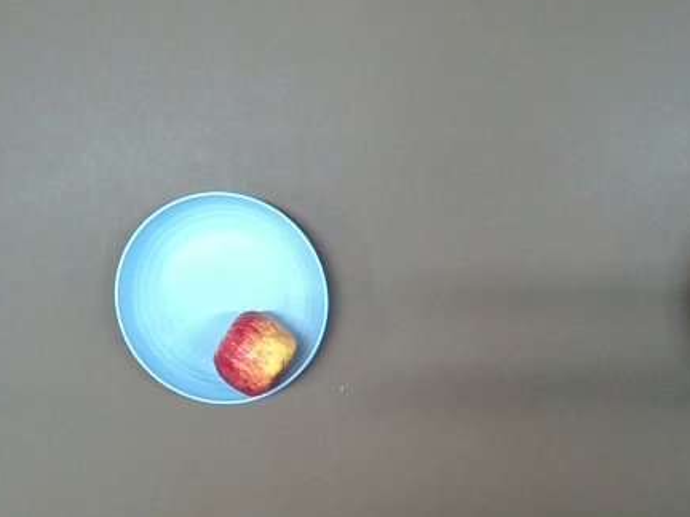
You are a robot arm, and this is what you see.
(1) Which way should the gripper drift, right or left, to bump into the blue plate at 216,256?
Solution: left
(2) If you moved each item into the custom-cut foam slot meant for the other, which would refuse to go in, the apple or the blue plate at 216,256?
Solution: the blue plate
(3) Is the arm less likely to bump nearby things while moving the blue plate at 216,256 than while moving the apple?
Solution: no
